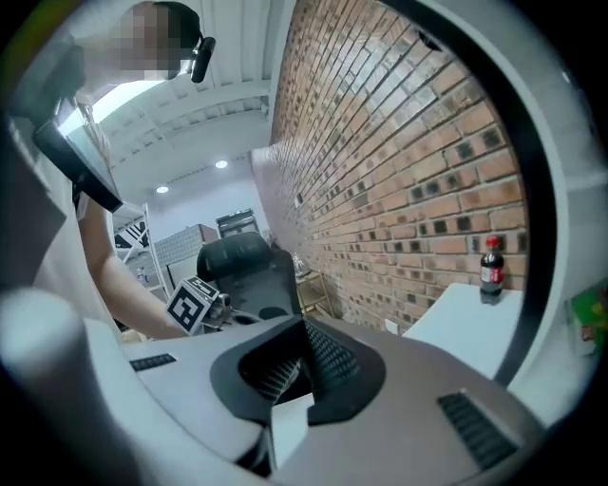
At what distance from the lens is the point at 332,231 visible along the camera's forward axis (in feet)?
3.360

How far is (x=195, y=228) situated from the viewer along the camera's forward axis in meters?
2.217

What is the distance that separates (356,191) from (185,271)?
2.845 m

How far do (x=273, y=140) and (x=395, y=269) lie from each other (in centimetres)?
198.9

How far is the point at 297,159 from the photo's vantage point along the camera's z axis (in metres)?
1.172

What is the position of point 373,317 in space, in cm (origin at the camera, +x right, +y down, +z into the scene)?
(47.5, 51.0, 82.5)

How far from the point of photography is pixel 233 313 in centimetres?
24.0

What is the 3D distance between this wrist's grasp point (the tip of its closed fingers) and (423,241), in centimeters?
53.0

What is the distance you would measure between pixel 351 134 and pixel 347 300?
1.173 m

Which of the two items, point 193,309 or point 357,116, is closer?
point 193,309

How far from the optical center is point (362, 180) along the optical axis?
23.54 inches

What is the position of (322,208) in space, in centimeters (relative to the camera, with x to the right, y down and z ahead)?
(15.3, -24.6, 105.9)

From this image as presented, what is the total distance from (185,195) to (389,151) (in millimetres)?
5352

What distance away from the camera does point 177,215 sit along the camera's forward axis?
11.927ft

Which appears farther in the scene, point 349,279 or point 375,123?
point 349,279

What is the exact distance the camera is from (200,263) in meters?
0.538

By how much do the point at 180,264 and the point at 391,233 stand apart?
302.8 centimetres

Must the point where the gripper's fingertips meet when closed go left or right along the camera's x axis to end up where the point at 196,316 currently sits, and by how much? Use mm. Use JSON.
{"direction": "left", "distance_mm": 145}

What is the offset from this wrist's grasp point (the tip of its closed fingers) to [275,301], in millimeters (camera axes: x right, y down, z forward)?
(-120, 232, 529)

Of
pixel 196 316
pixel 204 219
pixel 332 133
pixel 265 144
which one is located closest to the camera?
pixel 196 316

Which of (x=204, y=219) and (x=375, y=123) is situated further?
(x=204, y=219)

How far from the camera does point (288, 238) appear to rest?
2768mm

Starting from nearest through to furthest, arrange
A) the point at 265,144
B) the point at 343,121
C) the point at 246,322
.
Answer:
the point at 246,322
the point at 343,121
the point at 265,144

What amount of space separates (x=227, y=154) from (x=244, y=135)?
0.417m

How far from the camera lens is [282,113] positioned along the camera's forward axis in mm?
1095

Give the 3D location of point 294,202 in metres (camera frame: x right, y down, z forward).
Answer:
(-0.086, -0.453, 1.657)

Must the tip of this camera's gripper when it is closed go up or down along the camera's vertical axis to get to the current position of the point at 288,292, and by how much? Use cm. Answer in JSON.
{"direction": "down", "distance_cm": 19.6}
